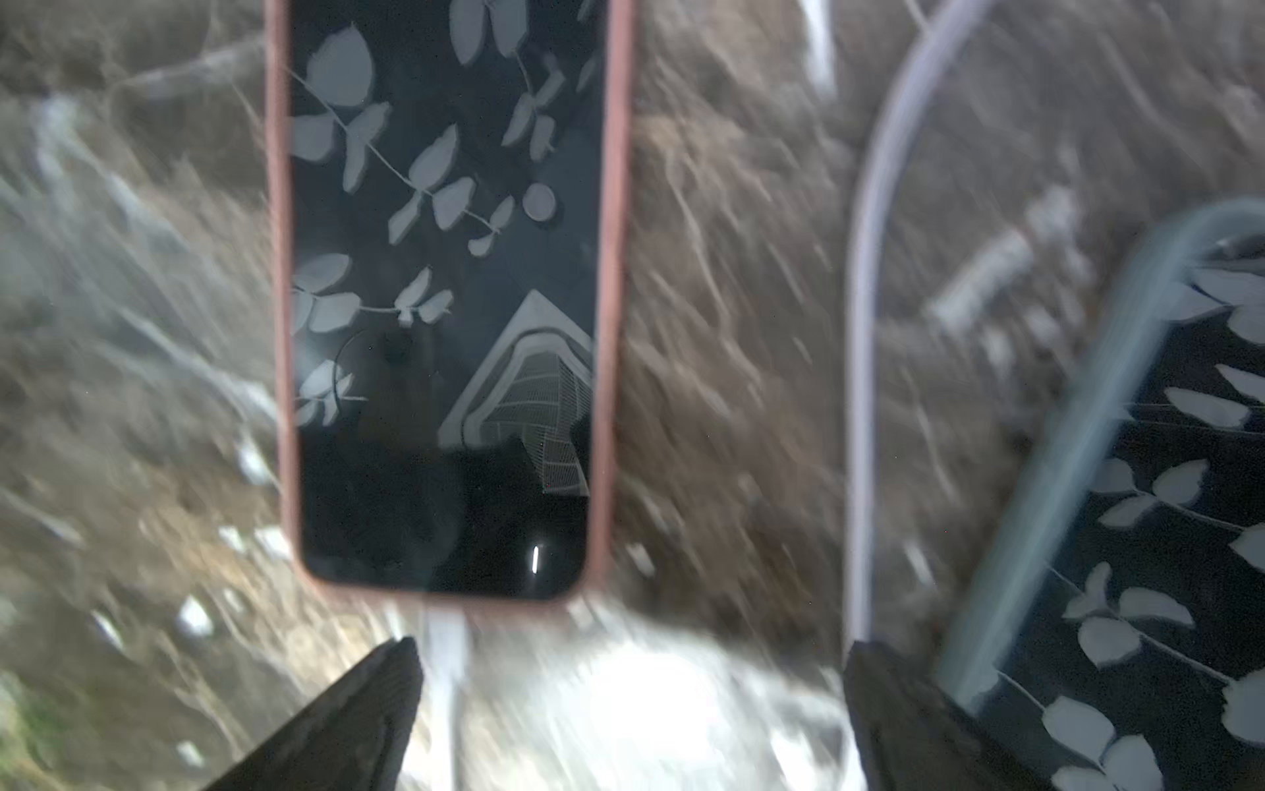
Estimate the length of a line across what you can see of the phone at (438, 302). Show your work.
True size ≈ 8.6 cm
Edges: (275, 302), (620, 302)
Size in the image = 620 − 275 = 345 px
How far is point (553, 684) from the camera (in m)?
0.113
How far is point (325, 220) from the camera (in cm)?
10.6
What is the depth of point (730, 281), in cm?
10.0
